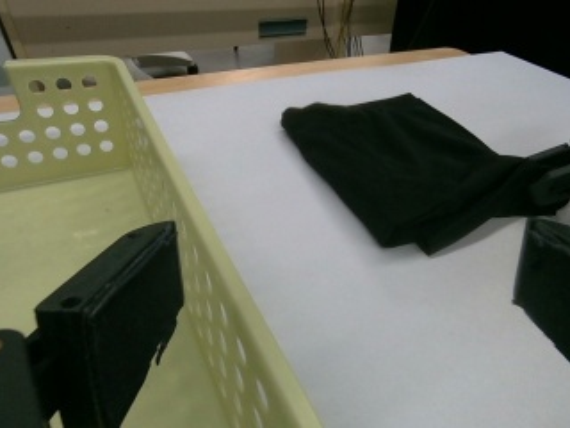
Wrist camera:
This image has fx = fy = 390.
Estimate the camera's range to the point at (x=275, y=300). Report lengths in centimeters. 22.0 cm
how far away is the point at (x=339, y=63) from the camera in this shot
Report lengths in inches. 23.3 in
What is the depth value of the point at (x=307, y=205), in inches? 11.3 in
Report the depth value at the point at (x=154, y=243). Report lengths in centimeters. 8.2 cm
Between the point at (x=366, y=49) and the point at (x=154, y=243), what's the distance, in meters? 1.808 m
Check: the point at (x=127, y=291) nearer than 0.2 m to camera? Yes
